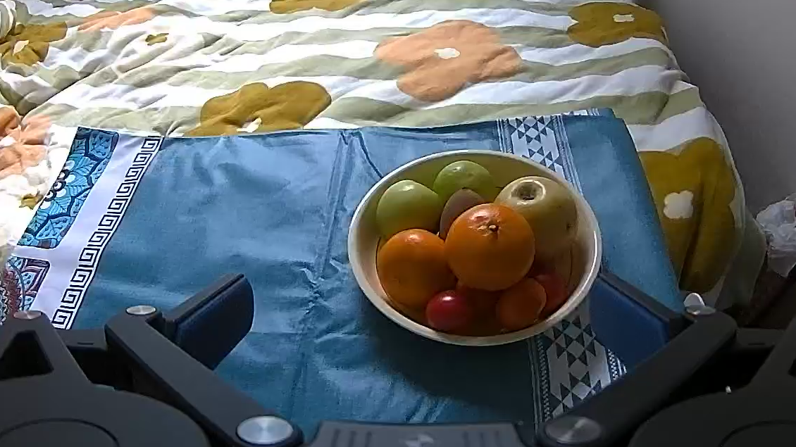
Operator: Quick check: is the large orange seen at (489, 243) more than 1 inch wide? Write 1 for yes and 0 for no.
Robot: 1
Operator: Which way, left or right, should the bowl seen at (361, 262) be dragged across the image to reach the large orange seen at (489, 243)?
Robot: Right
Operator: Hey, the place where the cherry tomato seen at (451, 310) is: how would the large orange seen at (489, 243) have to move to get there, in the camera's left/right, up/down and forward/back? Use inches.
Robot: Left: 1.0 inches / down: 1.9 inches / forward: 0.3 inches
